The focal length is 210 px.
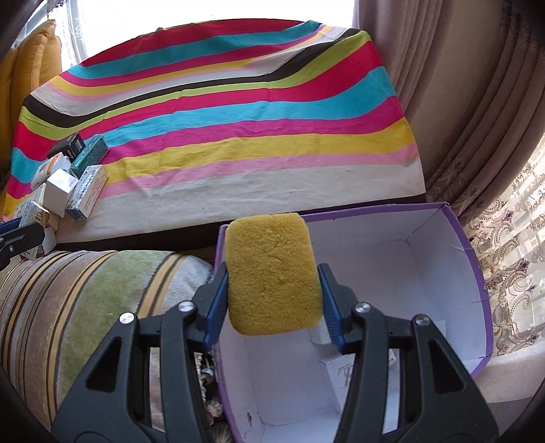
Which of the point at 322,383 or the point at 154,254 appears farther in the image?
the point at 322,383

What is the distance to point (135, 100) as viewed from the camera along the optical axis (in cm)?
35.1

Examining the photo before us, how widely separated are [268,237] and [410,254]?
304 millimetres

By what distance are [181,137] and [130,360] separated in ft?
0.93

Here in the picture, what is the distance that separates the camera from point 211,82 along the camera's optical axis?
387 mm

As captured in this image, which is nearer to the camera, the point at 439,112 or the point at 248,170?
the point at 248,170

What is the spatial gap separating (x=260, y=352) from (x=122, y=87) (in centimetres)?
69.8

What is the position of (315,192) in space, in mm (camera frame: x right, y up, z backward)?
(43, 22, -222)

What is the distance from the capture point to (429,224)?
0.841 ft

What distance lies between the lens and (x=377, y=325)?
64 mm

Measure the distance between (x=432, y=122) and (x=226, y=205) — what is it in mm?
794

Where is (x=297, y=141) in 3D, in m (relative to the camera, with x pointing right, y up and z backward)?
(0.030, 0.095, -0.270)

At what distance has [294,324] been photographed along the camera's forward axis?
0.09 meters

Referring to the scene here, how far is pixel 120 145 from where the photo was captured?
0.834 ft

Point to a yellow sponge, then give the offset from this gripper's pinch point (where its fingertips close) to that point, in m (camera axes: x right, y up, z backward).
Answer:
[273,273], offset (-0.002, 0.006, 0.026)

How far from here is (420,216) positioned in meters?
0.24

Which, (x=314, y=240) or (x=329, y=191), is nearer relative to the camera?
(x=329, y=191)

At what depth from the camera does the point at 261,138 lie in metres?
0.27
